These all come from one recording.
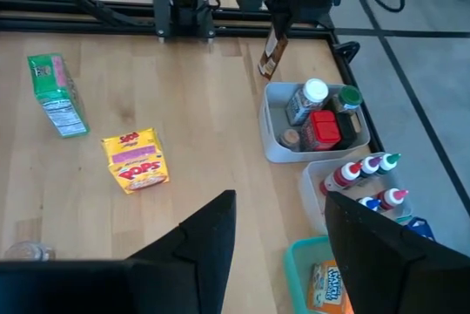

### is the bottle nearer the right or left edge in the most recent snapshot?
right

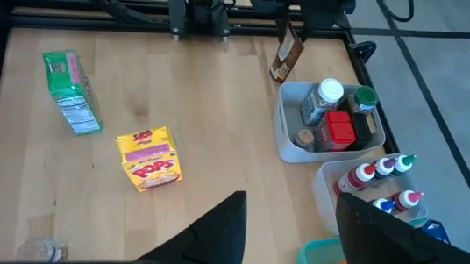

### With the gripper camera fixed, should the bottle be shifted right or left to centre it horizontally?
left

